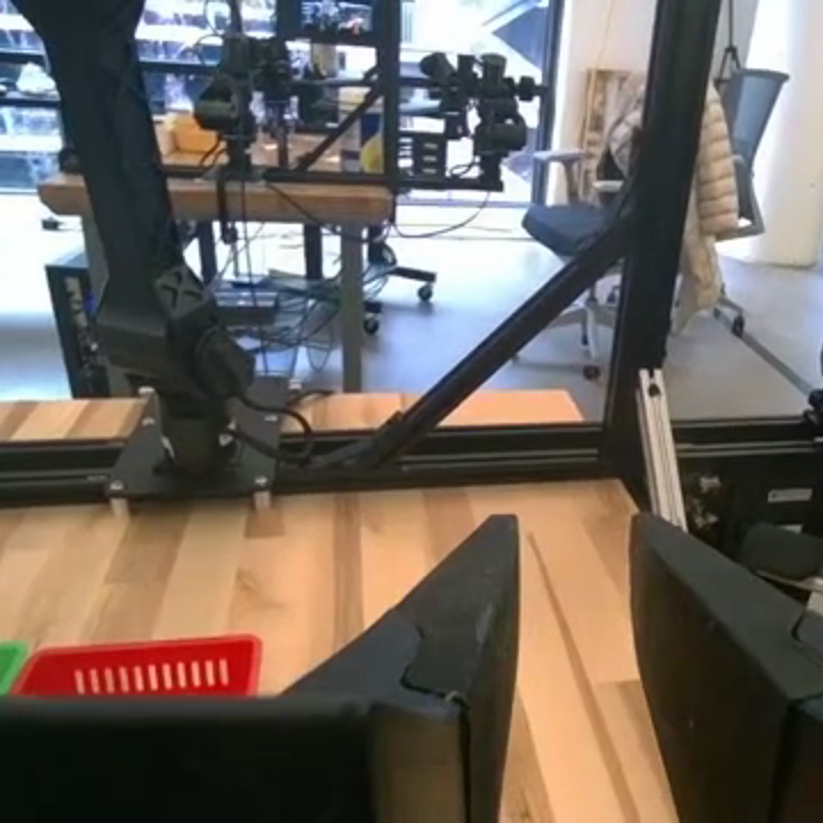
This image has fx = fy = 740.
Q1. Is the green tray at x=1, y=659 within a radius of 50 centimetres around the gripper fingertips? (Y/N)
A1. Y

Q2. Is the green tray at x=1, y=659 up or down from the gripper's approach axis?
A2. down

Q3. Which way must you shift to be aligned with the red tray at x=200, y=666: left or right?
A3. left

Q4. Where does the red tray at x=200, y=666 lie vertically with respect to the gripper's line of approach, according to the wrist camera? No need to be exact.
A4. down: 20 centimetres

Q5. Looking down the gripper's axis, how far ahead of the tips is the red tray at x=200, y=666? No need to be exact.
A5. approximately 22 centimetres

